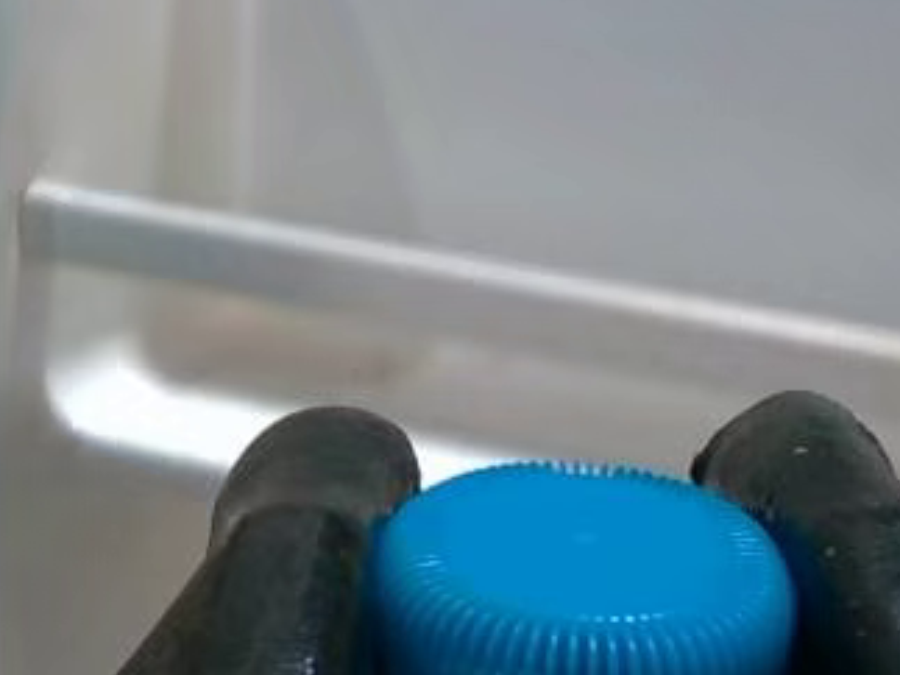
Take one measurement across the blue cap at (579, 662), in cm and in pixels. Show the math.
Actual size ≈ 2.5 cm
Opposite edges: (380, 652), (784, 673)
Apparent size = √((784 - 380)² + (673 - 652)²) = 405 px
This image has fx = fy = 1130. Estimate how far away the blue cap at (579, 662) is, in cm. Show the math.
Depth = focal length · actual size / apparent size = 1130 · 2.5 / 405 = 7.0 cm
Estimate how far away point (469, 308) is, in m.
0.205
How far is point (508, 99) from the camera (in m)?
0.250
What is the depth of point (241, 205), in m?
0.268
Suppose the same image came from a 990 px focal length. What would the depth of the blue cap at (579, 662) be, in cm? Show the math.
Depth = focal length · actual size / apparent size = 990 · 2.5 / 405 = 6.1 cm
